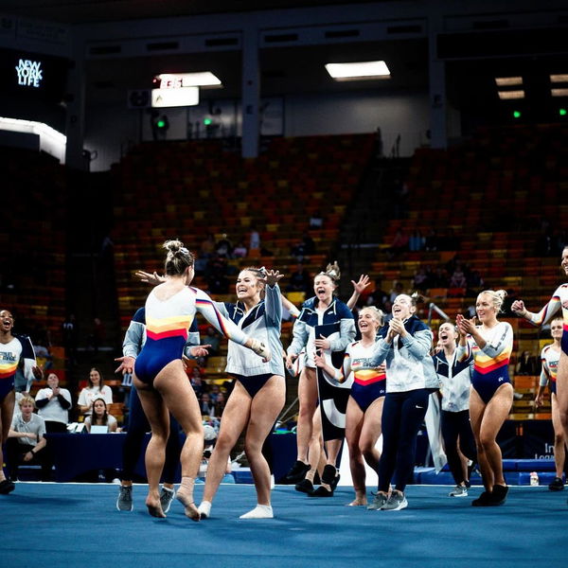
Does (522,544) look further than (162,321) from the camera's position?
No

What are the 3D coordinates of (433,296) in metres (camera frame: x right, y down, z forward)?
(2.87, 0.25, 17.98)

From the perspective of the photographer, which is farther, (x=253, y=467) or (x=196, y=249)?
(x=196, y=249)

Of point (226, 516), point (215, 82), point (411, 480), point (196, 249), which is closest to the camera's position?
point (226, 516)

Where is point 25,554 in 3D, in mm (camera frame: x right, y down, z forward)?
(-1268, 1323, 4578)

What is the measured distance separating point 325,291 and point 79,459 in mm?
4355

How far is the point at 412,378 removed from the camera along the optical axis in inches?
276

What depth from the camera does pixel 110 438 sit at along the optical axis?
11.2 meters

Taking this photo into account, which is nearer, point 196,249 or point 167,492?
point 167,492

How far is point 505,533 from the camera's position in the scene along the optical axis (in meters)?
5.57

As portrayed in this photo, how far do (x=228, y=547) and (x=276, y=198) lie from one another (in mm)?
19437

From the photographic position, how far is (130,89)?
28.0 metres

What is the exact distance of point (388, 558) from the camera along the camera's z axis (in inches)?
181

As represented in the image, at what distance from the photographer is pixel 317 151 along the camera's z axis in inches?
1023

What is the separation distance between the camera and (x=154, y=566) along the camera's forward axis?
4.23 meters

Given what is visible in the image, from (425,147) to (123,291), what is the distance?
10355 mm

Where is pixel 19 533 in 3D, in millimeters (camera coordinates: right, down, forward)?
(-1535, 1447, 5426)

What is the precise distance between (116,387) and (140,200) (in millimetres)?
8089

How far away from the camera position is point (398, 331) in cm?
694

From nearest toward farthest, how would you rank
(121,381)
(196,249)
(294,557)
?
1. (294,557)
2. (121,381)
3. (196,249)

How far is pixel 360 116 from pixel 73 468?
20.2 meters

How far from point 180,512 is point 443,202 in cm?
1659

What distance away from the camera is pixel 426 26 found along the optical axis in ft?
79.2
